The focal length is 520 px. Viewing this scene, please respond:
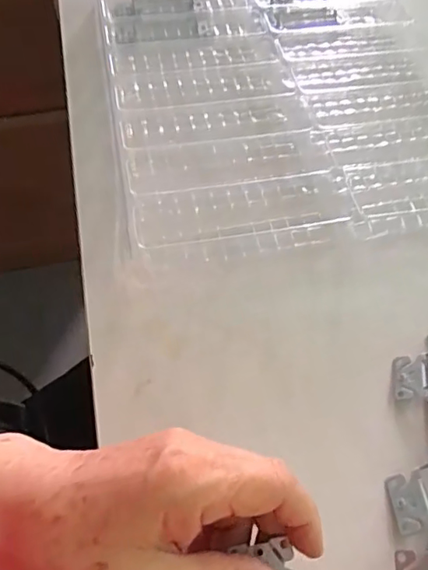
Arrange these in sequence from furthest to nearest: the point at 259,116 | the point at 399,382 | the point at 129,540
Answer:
the point at 259,116 → the point at 399,382 → the point at 129,540

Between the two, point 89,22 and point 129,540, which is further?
point 89,22

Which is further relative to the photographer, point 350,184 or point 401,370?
point 350,184

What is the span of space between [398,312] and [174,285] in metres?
0.17

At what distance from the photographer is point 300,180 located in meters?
0.43

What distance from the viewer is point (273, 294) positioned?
0.39 meters

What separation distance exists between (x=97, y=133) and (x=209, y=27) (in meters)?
0.20

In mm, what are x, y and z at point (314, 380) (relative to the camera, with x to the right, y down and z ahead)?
(68, 64, 352)

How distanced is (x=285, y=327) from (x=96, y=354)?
0.13 metres

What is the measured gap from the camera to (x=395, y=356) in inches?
13.94

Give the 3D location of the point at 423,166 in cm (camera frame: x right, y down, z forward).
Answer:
(18.5, -10.5, 44.5)

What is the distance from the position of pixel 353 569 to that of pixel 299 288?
0.19m

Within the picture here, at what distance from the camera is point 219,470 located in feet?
0.77

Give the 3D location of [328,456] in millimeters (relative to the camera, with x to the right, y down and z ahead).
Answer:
(71, 106, 324)

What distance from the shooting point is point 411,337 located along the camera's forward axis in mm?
360

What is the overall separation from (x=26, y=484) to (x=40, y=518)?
0.02 metres

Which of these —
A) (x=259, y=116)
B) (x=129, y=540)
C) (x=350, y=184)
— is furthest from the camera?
(x=259, y=116)

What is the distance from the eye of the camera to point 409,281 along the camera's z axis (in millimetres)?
385

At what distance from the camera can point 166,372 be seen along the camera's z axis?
357mm

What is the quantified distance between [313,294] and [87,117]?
0.910 ft

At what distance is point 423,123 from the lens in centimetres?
48.1

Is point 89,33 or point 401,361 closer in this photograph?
point 401,361

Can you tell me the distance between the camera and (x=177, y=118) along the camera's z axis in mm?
478
